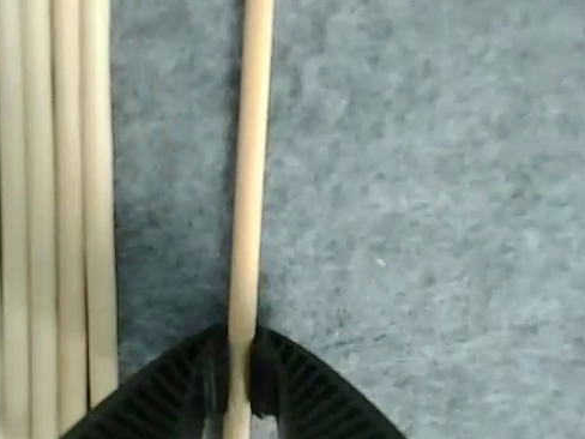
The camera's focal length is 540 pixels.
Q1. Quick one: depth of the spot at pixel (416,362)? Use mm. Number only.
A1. 145

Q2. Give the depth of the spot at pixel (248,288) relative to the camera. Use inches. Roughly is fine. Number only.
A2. 5

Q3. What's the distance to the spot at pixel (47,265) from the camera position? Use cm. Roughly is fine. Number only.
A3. 14

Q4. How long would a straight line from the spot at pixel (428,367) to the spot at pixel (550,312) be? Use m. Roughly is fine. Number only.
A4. 0.03

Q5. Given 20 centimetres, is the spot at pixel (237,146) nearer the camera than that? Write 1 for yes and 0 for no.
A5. 1

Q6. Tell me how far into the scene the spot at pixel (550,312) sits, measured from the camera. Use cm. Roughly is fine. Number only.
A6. 14

